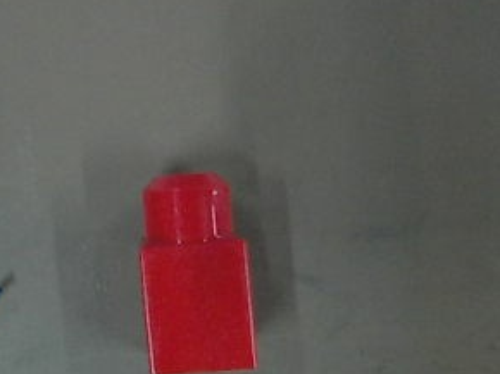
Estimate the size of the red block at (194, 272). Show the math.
True span ≈ 5.8 cm
Opposite edges: (186, 174), (203, 371)
Span in the image = √((203 - 186)² + (371 - 174)²) = 198 px
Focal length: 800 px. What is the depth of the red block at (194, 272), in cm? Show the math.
Distance from the camera = focal length × true span / span in the image = 800 × 5.8 / 198 = 23.4 cm
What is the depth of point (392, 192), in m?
0.259
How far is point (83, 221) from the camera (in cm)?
25.9
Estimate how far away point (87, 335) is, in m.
0.260
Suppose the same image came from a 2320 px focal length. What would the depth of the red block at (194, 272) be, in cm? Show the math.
Distance from the camera = focal length × true span / span in the image = 2320 × 5.8 / 198 = 68.0 cm
